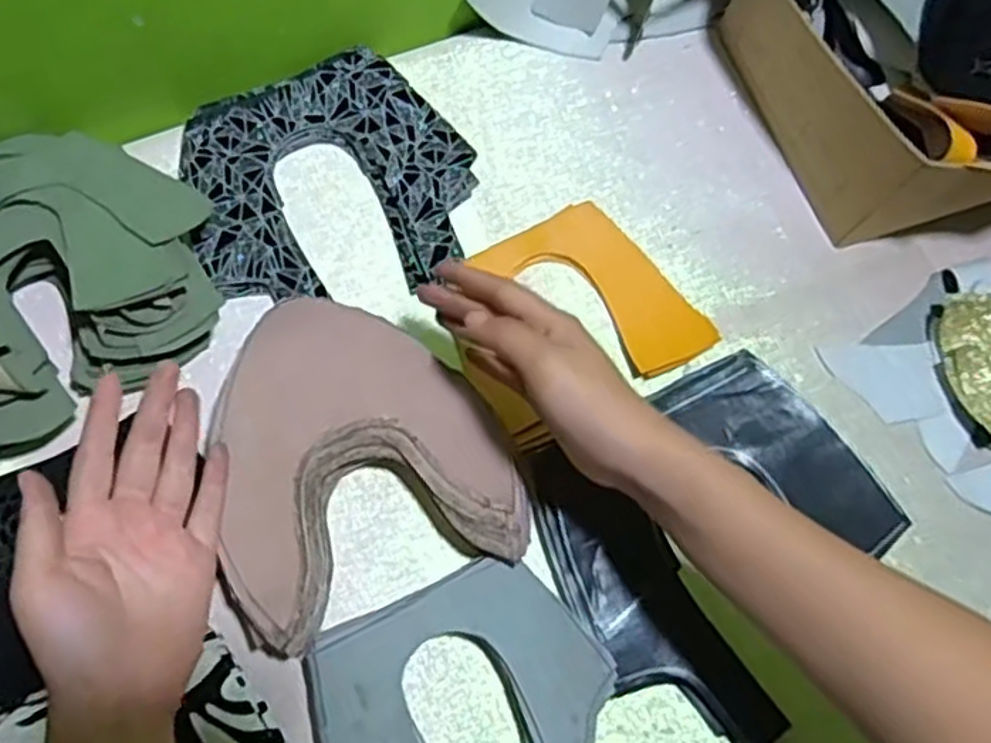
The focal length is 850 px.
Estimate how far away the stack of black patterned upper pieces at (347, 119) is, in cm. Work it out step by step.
Edges: (179, 177), (476, 177)
True size ≈ 20.7 cm
Size in the image = 476 − 179 = 297 px
Depth = focal length × true size ÷ size in the image = 850 × 20.7 ÷ 297 = 59.2 cm
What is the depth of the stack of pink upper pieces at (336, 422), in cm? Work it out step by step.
Edges: (300, 299), (300, 657)
True size ≈ 21.3 cm
Size in the image = 657 − 299 = 358 px
Depth = focal length × true size ÷ size in the image = 850 × 21.3 ÷ 358 = 50.6 cm
